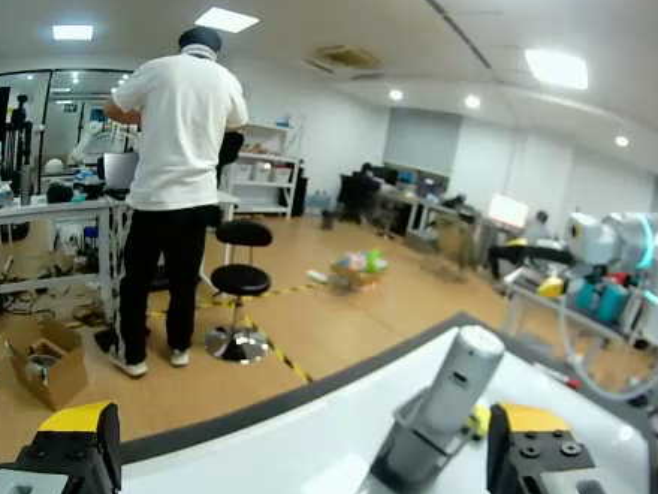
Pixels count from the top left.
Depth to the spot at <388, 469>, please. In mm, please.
279
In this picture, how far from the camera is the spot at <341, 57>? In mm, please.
3835
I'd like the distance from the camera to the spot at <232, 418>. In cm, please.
33.1
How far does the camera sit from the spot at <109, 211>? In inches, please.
56.8
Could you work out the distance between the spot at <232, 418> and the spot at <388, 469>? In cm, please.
19.4
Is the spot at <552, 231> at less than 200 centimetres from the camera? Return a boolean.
false
